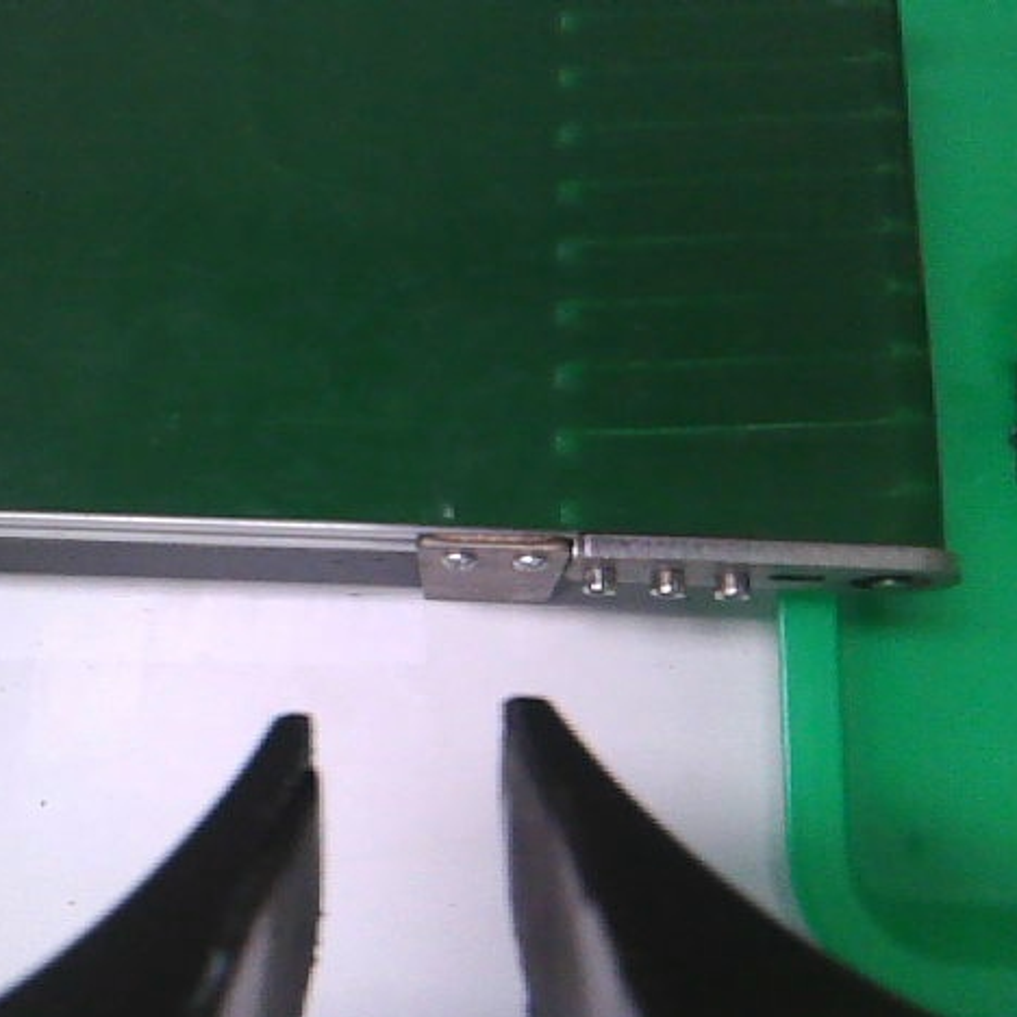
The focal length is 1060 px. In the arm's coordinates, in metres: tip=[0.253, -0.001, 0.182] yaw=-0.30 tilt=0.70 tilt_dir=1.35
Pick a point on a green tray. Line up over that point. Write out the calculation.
Green tray: pixel (946, 707)
Going straight down, the gripper lands at: (464, 832)
Gap right in the image ≈ 0.123 m
Gap up in the image ≈ 0.026 m
Image right, in the arm's axes = (cos(yaw), sin(yaw)) = (cos(-0.30), sin(-0.30)) = (0.955, -0.296)
Image up, in the arm's axes = (-sin(yaw), cos(yaw)) = (0.296, 0.955)
Move = gap right × image right + gap up × image up = 0.123 × (0.955, -0.296) + 0.026 × (0.296, 0.955) = (0.125, -0.012) m
Target = tip + move = (0.253, -0.001) + (0.125, -0.012) = (0.378, -0.013) m
Distance to move = √(0.125² + (-0.012)²) = 0.126 m
Lined up before moving (within 0.02 m)? 0.126 ≥ 0.02, so no
